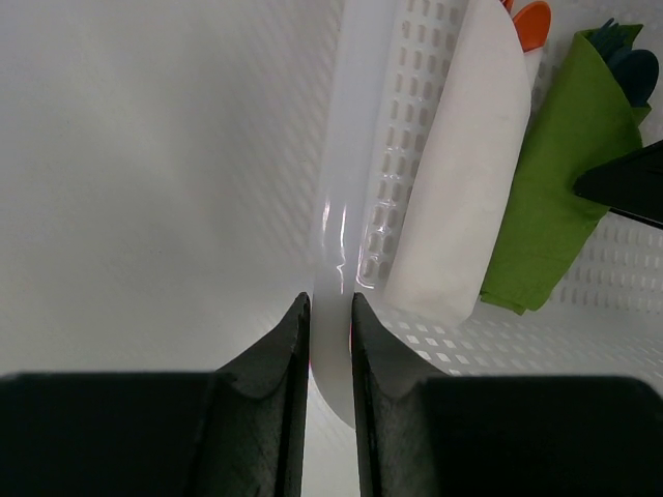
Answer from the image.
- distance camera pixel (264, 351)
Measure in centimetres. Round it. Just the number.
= 9
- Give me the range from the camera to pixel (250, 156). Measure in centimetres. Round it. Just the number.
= 21
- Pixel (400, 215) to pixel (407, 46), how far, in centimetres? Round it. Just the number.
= 9
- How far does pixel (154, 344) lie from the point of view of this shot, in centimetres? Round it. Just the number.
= 21
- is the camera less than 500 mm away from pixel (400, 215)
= Yep.
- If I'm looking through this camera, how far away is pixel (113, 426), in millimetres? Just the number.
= 31
